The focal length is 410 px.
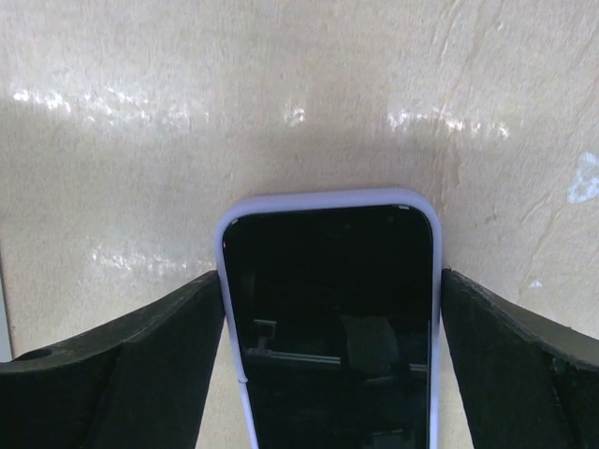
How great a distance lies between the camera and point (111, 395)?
72 millimetres

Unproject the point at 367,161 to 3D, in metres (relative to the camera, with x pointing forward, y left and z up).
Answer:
(0.135, -0.023, 0.021)

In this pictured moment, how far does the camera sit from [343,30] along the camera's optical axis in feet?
0.404

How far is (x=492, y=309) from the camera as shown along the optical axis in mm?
95

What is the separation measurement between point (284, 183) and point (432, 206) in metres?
0.052

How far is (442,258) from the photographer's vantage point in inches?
5.70

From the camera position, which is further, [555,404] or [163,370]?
[163,370]

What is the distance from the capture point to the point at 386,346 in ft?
0.464

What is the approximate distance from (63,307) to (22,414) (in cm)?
12.5

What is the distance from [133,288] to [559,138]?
0.529 ft

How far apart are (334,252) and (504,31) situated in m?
0.086

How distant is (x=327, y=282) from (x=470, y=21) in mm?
93

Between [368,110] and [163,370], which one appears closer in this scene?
[163,370]

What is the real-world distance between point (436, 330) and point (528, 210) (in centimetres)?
5.3

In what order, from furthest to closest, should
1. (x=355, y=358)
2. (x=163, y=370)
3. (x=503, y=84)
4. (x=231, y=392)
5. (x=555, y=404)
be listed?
(x=231, y=392) > (x=355, y=358) > (x=503, y=84) > (x=163, y=370) > (x=555, y=404)

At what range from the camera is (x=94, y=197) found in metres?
0.148

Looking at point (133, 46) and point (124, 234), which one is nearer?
point (133, 46)

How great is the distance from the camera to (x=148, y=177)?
0.473ft

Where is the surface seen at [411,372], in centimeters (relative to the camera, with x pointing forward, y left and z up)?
(14.5, -4.1, -5.4)

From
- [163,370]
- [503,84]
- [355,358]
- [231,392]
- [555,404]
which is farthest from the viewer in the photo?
[231,392]

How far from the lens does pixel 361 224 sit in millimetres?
128

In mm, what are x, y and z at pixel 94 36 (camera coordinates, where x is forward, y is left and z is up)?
(130, 63, 58)

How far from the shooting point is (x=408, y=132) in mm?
131
